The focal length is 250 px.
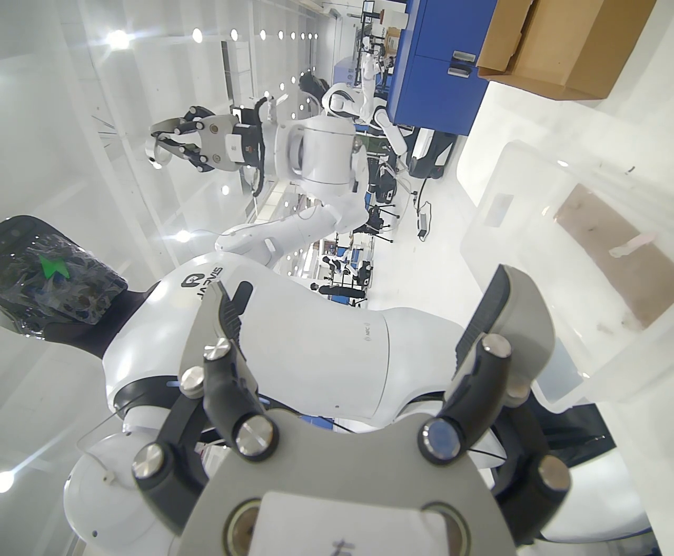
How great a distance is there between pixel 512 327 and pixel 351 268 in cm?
397.7

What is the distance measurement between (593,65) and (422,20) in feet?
3.792

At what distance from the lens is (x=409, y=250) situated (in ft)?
9.714

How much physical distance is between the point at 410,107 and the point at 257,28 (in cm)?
550.7

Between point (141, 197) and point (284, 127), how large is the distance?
4030mm

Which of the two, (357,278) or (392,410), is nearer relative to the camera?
(392,410)

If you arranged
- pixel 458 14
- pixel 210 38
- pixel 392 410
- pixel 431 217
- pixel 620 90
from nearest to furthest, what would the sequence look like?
pixel 620 90 < pixel 392 410 < pixel 458 14 < pixel 431 217 < pixel 210 38

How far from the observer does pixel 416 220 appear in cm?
287.1

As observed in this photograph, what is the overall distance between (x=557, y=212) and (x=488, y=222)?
3.99 inches

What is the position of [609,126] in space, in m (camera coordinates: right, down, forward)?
(0.332, -0.179, 0.301)

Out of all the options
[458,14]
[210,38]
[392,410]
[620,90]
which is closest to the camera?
[620,90]

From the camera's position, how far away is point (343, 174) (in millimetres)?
383

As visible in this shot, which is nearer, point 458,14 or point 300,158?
point 300,158

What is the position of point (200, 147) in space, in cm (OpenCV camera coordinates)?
(-21.7, -17.6, 35.5)

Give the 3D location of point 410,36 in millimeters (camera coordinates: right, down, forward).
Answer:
(292, -1091, 1142)

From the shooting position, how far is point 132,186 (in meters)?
3.083

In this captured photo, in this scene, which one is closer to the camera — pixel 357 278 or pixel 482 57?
pixel 482 57

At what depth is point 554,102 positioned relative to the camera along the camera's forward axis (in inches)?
15.50

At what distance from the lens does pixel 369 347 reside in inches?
17.86

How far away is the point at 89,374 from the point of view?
8.366 ft

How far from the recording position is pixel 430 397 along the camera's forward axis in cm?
44.6

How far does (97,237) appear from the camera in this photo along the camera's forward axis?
2740mm

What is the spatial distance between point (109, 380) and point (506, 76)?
867 mm
